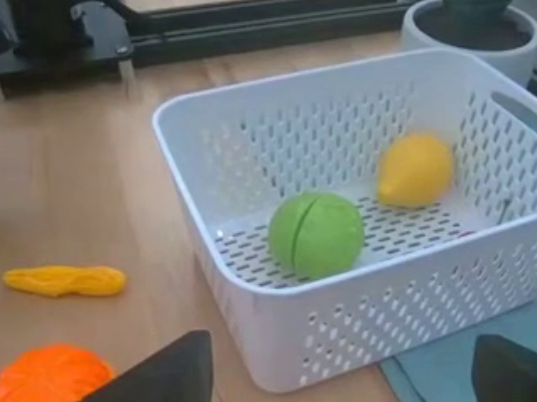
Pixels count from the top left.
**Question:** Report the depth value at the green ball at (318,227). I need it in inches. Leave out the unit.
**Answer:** 11.4

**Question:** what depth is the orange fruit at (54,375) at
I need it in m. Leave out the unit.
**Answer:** 0.229

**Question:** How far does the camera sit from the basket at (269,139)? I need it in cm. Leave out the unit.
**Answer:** 32.3

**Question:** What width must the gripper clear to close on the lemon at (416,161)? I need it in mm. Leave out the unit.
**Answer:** 43

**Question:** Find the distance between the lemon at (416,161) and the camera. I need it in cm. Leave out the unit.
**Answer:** 33.4

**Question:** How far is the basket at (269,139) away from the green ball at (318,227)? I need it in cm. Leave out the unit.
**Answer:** 7.0

